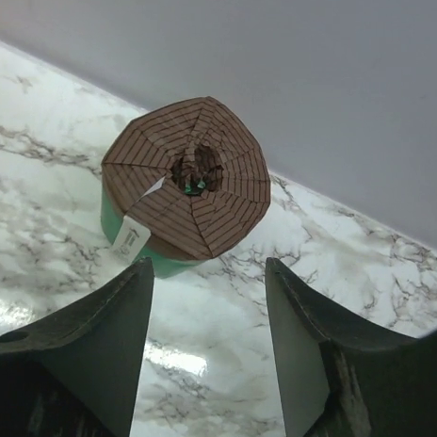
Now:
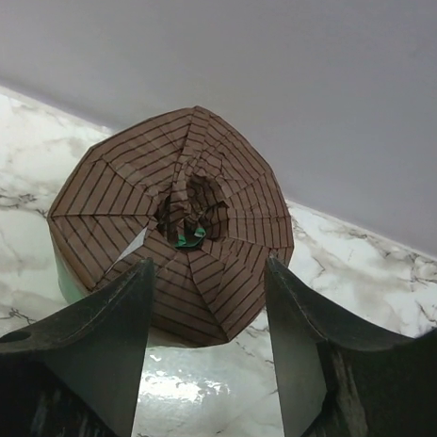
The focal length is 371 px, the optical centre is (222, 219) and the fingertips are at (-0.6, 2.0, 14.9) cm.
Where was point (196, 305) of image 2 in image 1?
[193, 231]
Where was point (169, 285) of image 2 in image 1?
[175, 216]
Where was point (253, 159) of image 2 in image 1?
[246, 137]
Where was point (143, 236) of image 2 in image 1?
[162, 182]
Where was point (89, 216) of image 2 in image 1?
[127, 165]
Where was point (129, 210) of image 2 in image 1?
[154, 164]
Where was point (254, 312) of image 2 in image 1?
[234, 241]
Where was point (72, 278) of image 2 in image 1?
[113, 205]
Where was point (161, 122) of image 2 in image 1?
[181, 106]
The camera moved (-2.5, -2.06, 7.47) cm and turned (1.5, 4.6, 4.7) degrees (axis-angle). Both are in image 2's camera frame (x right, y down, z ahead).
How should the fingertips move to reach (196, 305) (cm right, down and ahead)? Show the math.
In image 1: (193, 231)
Lens distortion: small
With the camera's turn undone = (193, 231) rotated by (-1.5, -4.6, -4.7) degrees = (164, 244)
Disparity in y = 244 - 305 = -61 px
Pixels from centre = 244 - 219 = 25 px
Depth = (focal length · move down - pixels from centre · move ahead) / disparity = (371 · (-2.06) - 25 · 7.47) / (-61) = (-764.26 - 186.75) / (-61) = -951.01 / (-61) = 15.6 cm
Right of the camera = (x - centre x) · depth / focal length = (196 - 222) · 15.6 / 371 = -1.1 cm
Down from the camera = (y - centre y) · depth / focal length = (305 - 219) · 15.6 / 371 = 3.6 cm
From the fingertips = (right, down, depth) - fingertips = (-1.1, 3.6, 15.6) - (-0.6, 2.0, 14.9) = (-0.5, 1.6, 0.7) cm
Between the fingers? maybe
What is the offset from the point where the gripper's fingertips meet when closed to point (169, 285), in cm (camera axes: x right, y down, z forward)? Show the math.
In image 1: (175, 216)
Lens distortion: small
With the camera's turn undone = (175, 216) rotated by (-1.5, -4.6, -4.7) degrees = (145, 231)
Disparity in y = 231 - 285 = -54 px
Pixels from centre = 231 - 219 = 12 px
Depth = (focal length · move down - pixels from centre · move ahead) / disparity = (371 · (-2.06) - 12 · 7.47) / (-54) = (-764.26 - 89.64) / (-54) = -853.9 / (-54) = 15.8 cm
Right of the camera = (x - centre x) · depth / focal length = (169 - 222) · 15.8 / 371 = -2.3 cm
Down from the camera = (y - centre y) · depth / focal length = (285 - 219) · 15.8 / 371 = 2.8 cm
From the fingertips = (right, down, depth) - fingertips = (-2.3, 2.8, 15.8) - (-0.6, 2.0, 14.9) = (-1.7, 0.8, 0.9) cm
Between the fingers? maybe
